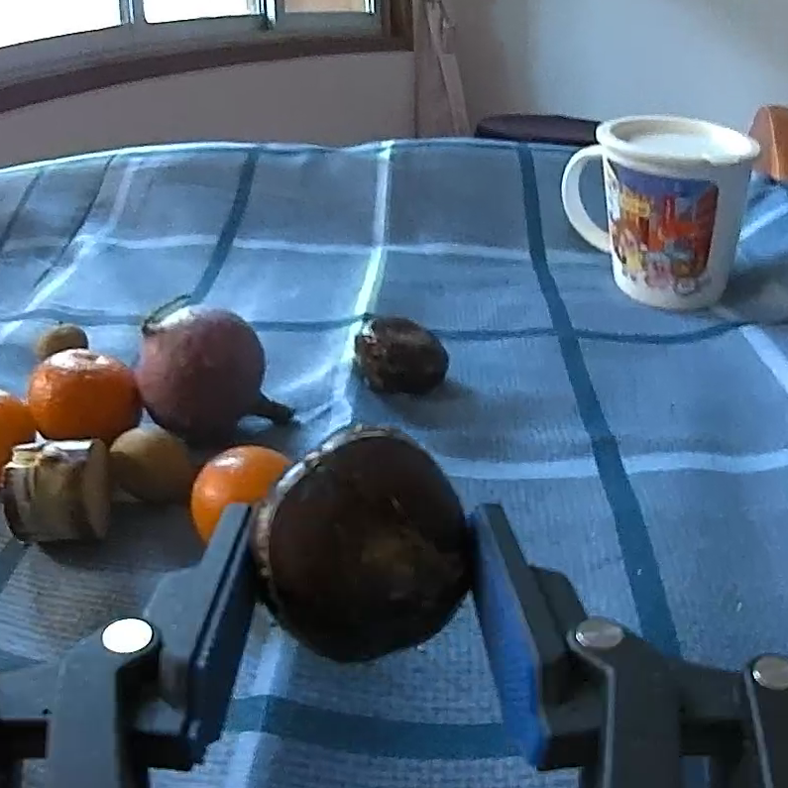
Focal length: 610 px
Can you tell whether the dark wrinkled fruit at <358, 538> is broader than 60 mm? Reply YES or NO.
NO
